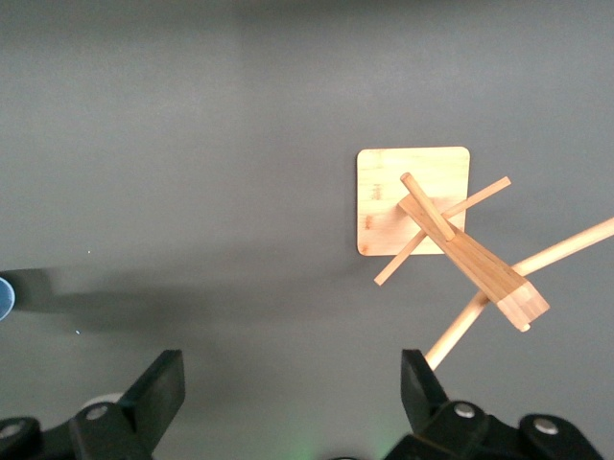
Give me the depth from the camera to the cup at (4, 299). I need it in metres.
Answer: 0.590
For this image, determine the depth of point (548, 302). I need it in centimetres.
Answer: 59.9
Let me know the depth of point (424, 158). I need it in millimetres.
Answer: 537
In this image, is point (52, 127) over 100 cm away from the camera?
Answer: no
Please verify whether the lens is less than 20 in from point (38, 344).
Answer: no
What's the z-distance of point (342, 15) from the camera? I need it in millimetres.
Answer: 500
